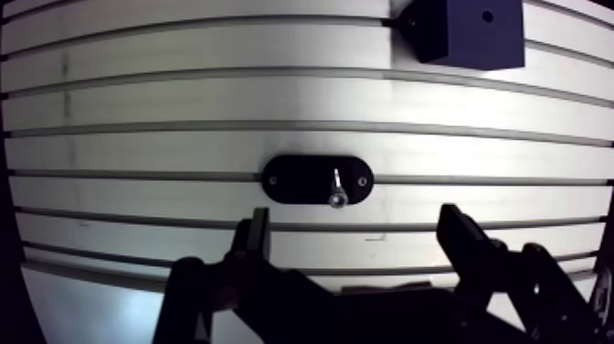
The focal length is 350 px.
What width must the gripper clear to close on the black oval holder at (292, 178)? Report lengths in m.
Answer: 0.045
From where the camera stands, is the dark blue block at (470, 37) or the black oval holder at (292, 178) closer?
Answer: dark blue block
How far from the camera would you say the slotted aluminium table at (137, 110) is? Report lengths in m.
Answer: 0.326
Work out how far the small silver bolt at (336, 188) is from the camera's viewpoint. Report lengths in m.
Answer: 0.289
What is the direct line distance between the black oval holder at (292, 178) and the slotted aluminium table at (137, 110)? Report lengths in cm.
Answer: 17.2
